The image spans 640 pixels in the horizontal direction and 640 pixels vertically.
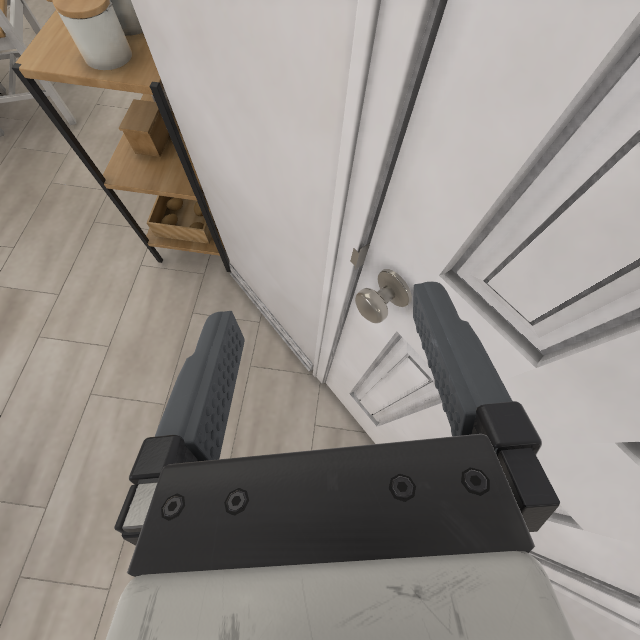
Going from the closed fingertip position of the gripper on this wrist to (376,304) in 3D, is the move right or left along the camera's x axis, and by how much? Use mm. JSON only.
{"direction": "right", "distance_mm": 74}

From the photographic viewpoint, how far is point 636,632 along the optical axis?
479 millimetres

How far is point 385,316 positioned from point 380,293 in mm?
35

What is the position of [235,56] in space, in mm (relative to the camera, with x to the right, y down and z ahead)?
(-117, -364, 457)

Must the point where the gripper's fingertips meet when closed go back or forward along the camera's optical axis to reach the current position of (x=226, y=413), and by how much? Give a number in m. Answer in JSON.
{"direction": "back", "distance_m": 0.020}

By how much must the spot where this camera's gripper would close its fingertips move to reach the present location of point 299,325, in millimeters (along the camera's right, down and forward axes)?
(-72, 21, 1000)

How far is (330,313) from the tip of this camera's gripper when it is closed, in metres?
0.62

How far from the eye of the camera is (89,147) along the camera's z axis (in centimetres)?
182.8

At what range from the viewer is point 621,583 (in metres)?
0.47

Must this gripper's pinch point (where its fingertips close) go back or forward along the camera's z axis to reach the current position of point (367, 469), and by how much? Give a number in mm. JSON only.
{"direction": "back", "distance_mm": 66}

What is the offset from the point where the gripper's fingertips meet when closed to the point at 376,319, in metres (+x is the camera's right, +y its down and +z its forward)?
(0.077, 0.002, 0.327)

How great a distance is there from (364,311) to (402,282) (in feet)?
0.21

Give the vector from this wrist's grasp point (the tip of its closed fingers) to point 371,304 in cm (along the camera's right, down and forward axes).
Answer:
(6.8, -1.8, 31.5)

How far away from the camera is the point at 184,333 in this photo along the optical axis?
145.2 centimetres

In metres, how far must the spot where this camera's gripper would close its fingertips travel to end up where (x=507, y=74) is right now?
0.22

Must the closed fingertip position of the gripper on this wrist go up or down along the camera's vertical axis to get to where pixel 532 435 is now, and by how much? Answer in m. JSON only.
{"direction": "down", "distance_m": 0.028}

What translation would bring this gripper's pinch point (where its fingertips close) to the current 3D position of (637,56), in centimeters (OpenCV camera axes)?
(16.7, -13.7, 4.5)

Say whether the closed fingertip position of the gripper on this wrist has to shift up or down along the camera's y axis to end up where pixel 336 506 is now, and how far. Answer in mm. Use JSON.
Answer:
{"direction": "down", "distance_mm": 36}

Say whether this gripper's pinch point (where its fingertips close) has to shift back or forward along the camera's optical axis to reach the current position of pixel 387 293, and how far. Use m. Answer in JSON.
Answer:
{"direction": "forward", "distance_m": 0.337}

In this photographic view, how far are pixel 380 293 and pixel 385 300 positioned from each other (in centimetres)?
1.2
